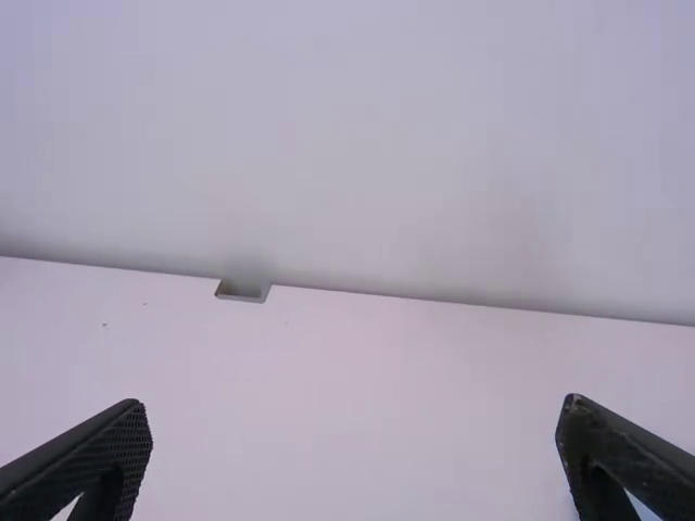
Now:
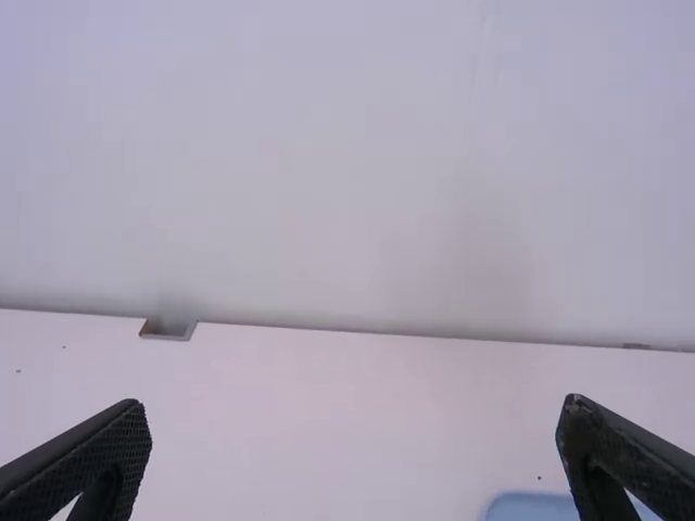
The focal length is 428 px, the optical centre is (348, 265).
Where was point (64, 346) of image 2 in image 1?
[145, 303]
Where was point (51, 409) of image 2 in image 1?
[139, 363]
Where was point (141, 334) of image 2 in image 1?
[217, 295]
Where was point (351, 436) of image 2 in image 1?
[435, 404]
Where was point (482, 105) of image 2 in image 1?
[604, 57]
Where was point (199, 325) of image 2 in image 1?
[272, 287]
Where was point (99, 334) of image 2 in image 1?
[176, 293]
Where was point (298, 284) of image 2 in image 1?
[376, 249]
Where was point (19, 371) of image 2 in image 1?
[105, 325]
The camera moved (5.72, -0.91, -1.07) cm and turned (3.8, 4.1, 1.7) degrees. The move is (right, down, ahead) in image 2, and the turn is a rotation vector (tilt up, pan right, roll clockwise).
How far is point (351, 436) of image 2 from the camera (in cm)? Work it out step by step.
Same point in image 1: (435, 404)
Lens distortion: small
Corrected for the turn = (435, 404) rotated by (-3.8, -4.1, -1.7) degrees = (410, 432)
Parallax in x = 410 − 351 = 59 px
Pixels from centre = 410 − 348 = 62 px
Depth = (focal length × move right − pixels from centre × move ahead) ÷ parallax = (428 × 5.72 − 62 × (-1.07)) ÷ 59 = (2448.16 − (-66.34)) ÷ 59 = 2514.5 ÷ 59 = 42.6 cm
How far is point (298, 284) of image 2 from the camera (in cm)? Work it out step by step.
Same point in image 1: (376, 249)
Lens distortion: small
Corrected for the turn = (376, 249) rotated by (-3.8, -4.1, -1.7) degrees = (345, 277)
Parallax in x = 345 − 298 = 47 px
Pixels from centre = 345 − 348 = -3 px
Depth = (focal length × move right − pixels from centre × move ahead) ÷ parallax = (428 × 5.72 − (-3) × (-1.07)) ÷ 47 = (2448.16 − 3.21) ÷ 47 = 2444.95 ÷ 47 = 52.0 cm
